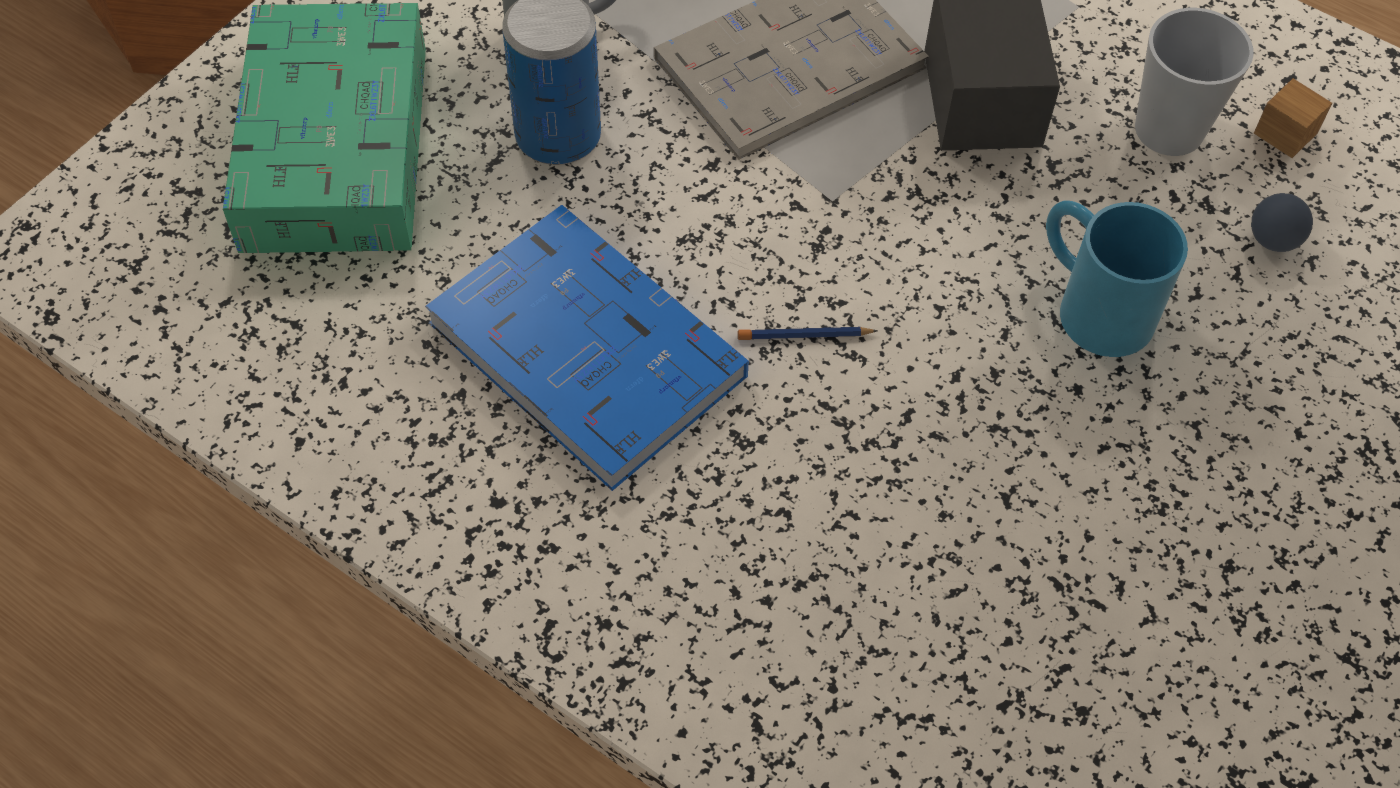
### Let me check the distance from the can at (553,79) to the mug at (1108,297). (Unit: feet)
1.4 ft

### If you measured straight from the pencil at (803,333) to the box at (991,73) with a ruler, what would you get? (Unit: feet)
0.8 ft

### is the surface at (46,711) closer than 4.4 ft to the camera
no

### How far does the camera sit from the box at (991,73)? (Unit: feet)
4.1 ft

### Less than 2 ft from the camera: is that where the pencil at (803,333) is?
no

### Less than 6.1 ft from the camera: is that where the can at (553,79) is?
yes

